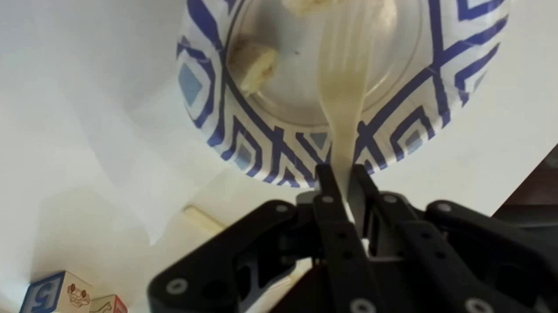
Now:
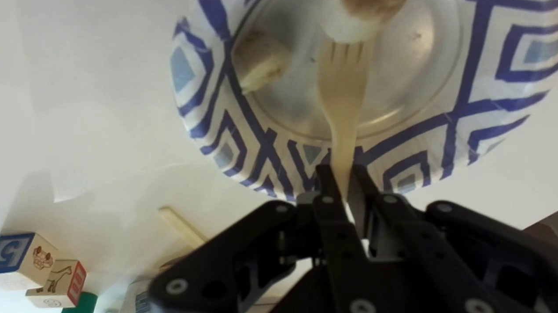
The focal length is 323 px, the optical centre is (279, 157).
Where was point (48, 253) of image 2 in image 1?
[83, 290]
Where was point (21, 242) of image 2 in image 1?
[53, 284]
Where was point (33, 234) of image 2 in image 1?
[63, 272]
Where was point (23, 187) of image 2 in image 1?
[41, 218]
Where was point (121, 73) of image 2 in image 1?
[111, 56]
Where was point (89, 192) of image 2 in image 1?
[109, 207]
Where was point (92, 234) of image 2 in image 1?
[123, 258]
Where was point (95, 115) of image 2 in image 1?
[95, 113]
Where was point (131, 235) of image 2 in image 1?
[162, 250]
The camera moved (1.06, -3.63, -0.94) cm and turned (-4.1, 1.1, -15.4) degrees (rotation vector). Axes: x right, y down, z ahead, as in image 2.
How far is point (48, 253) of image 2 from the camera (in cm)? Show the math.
In image 1: (83, 290)
Lens distortion: small
With the camera's turn undone = (83, 290) rotated by (4.1, -1.1, 15.4) degrees = (53, 209)
Parallax in y = 209 − 253 = -44 px
Pixels from centre = 209 − 157 = 52 px
Depth = (focal length × move down − pixels from centre × move ahead) ÷ parallax = (323 × (-3.63) − 52 × (-0.94)) ÷ (-44) = (-1172.49 − (-48.88)) ÷ (-44) = -1123.61 ÷ (-44) = 25.5 cm
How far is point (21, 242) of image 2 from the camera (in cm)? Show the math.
In image 1: (53, 284)
Lens distortion: small
With the camera's turn undone = (53, 284) rotated by (4.1, -1.1, 15.4) degrees = (25, 196)
Parallax in y = 196 − 242 = -46 px
Pixels from centre = 196 − 157 = 39 px
Depth = (focal length × move down − pixels from centre × move ahead) ÷ parallax = (323 × (-3.63) − 39 × (-0.94)) ÷ (-46) = (-1172.49 − (-36.66)) ÷ (-46) = -1135.83 ÷ (-46) = 24.7 cm
